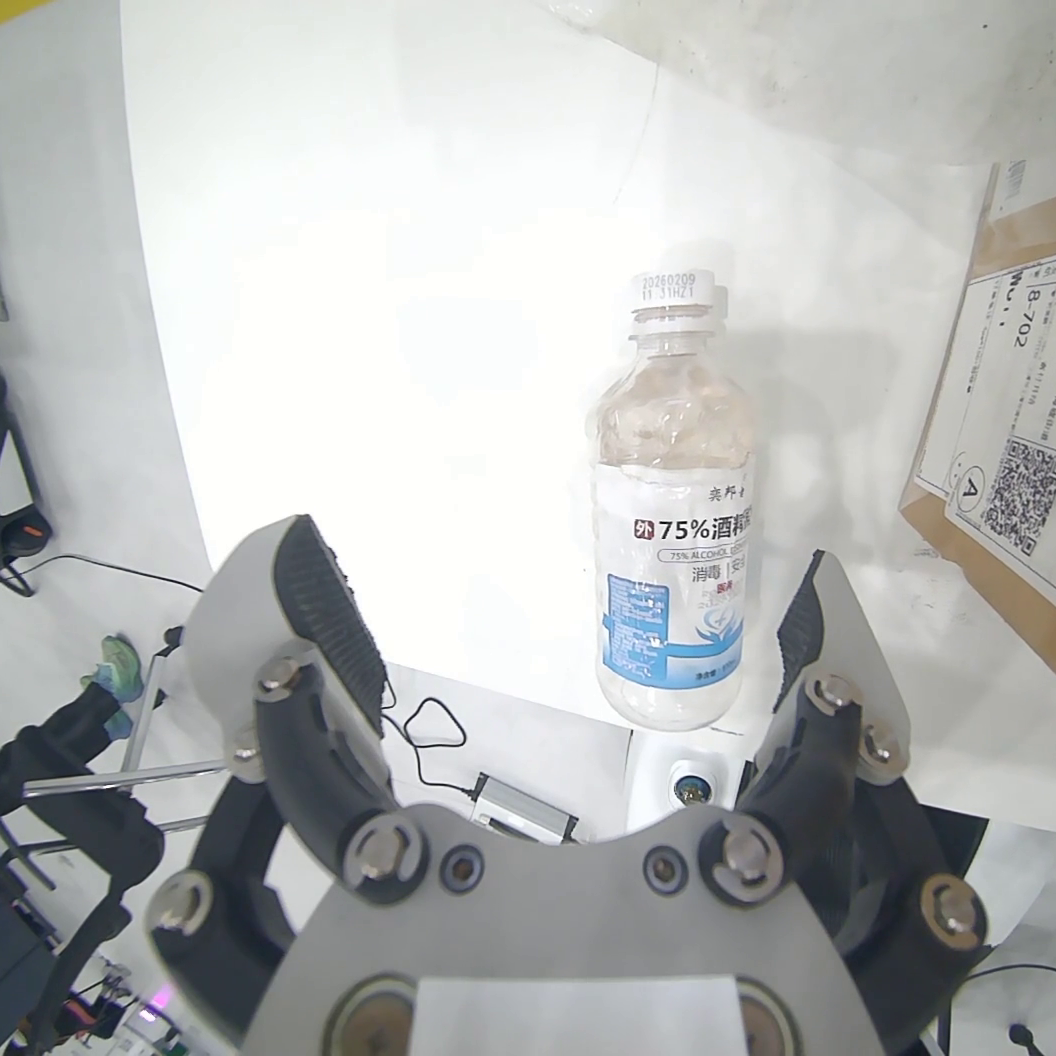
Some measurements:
[INFO] the bottle distance from viewpoint: 16 centimeters
[INFO] the bottle max extent: 17 centimeters
[INFO] the bottle width, estimated: 6 centimeters
